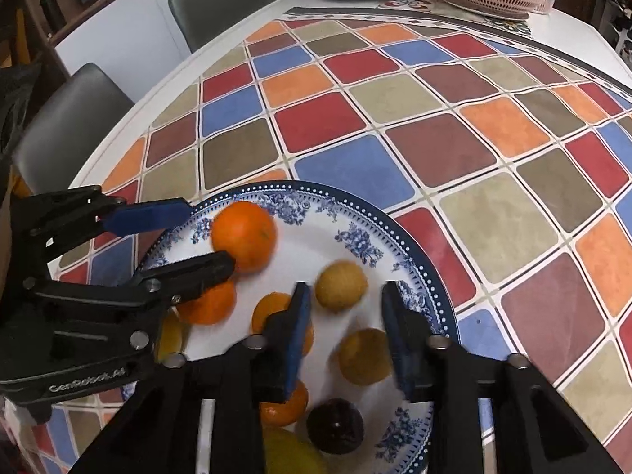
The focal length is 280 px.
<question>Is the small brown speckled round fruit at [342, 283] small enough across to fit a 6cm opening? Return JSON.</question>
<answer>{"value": true}</answer>
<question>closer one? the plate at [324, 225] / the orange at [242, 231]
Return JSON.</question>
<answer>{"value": "orange"}</answer>
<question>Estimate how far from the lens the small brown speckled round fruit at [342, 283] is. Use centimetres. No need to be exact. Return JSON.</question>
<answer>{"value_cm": 13}</answer>
